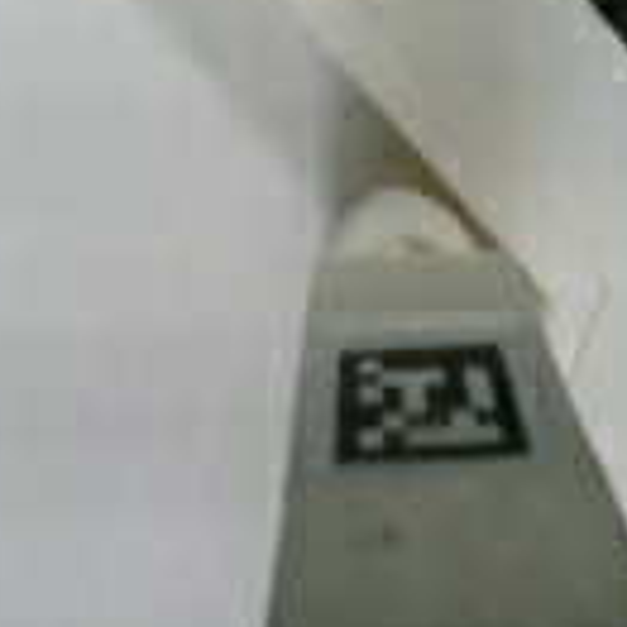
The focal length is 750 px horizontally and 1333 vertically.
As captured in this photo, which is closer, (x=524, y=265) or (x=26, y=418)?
(x=524, y=265)

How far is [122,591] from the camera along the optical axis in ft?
0.54

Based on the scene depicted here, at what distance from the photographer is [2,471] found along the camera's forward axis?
164mm

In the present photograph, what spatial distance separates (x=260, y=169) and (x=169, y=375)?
0.03 m

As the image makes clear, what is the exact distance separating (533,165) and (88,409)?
0.309ft

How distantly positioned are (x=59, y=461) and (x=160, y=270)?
31mm

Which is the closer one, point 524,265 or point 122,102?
point 524,265

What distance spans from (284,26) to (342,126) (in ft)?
0.05

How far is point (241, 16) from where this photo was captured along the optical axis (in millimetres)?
154

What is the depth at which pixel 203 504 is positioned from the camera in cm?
16.2

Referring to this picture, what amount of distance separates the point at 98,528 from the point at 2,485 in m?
0.02

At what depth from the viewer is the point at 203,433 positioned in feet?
0.53

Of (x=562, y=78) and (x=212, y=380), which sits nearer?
(x=562, y=78)

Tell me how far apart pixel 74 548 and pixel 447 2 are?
10.0 cm

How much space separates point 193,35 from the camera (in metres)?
0.15

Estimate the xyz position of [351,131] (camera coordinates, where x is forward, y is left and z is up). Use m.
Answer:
(0.154, -0.008, 0.021)

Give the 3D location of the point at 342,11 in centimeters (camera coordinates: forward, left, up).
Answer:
(12.7, -0.5, 2.8)

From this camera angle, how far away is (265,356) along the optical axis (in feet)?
0.52

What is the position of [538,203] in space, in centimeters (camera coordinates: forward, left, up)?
(12.7, -3.9, 1.1)

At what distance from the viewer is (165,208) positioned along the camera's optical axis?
15.8cm

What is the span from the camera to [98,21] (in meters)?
0.16
